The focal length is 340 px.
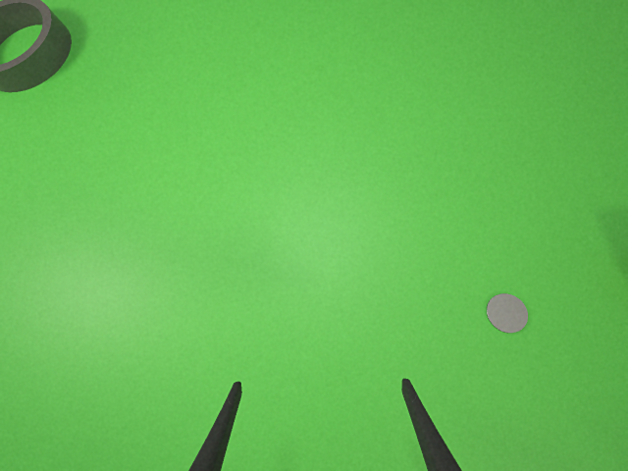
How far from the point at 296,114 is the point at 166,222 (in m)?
0.14

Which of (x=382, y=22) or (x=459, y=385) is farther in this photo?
(x=382, y=22)

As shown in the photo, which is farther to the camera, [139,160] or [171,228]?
[139,160]

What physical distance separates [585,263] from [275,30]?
1.018ft

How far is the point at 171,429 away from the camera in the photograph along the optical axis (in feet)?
0.72

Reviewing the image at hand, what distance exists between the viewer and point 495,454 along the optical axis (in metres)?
0.20

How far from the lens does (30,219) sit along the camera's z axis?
280mm

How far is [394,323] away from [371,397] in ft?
0.16

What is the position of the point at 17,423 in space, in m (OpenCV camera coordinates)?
(-0.201, 0.127, 0.231)

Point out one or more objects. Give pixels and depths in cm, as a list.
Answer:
- coin (506, 313): 21.8 cm

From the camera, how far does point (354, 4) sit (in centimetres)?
31.4

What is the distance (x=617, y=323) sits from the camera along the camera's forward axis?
0.21m

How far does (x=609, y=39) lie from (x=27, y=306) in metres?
0.50

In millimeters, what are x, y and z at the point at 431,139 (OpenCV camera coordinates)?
(90, -74, 263)

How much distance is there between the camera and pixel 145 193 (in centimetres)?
27.6

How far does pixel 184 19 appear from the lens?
1.088 ft

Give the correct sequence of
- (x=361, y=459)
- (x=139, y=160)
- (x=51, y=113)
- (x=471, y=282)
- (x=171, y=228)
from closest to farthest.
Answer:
(x=361, y=459), (x=471, y=282), (x=171, y=228), (x=139, y=160), (x=51, y=113)

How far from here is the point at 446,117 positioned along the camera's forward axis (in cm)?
26.8
